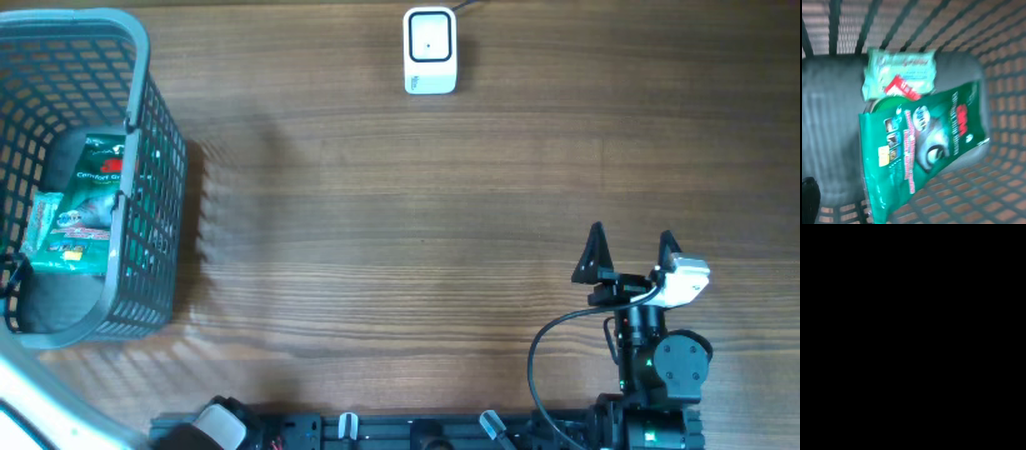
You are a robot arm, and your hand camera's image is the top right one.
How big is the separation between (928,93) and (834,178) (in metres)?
0.20

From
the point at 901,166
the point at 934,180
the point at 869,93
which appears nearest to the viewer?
the point at 901,166

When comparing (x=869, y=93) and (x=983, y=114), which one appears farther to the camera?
(x=983, y=114)

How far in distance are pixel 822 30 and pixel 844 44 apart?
0.05 meters

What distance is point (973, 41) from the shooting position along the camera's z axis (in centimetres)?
34.9

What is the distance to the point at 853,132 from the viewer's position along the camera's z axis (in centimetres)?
34.3

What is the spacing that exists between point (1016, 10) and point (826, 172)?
1.150 ft

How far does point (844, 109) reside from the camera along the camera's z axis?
33.6cm

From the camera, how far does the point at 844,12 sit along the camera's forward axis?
211 mm

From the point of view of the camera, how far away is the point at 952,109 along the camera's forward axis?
1.134ft

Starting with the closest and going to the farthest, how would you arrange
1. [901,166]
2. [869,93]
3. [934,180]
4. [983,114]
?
[901,166] → [869,93] → [934,180] → [983,114]

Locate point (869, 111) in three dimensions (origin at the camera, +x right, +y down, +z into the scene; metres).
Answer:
(-0.071, -0.001, 0.350)

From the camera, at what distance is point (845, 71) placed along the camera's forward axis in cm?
33.6

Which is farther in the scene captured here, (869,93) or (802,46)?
(869,93)

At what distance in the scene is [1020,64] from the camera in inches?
13.51

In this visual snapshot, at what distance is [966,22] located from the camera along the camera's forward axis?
27.4 cm

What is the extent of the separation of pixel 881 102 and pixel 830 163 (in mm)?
124

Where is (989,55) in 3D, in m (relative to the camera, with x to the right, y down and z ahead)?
(0.143, -0.107, 0.386)

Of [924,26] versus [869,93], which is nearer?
[924,26]

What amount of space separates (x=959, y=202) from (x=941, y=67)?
237 millimetres

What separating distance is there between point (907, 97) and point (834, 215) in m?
0.20

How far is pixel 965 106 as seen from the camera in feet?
1.24

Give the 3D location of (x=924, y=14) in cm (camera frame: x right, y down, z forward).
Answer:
(1.3, -11.0, 23.7)
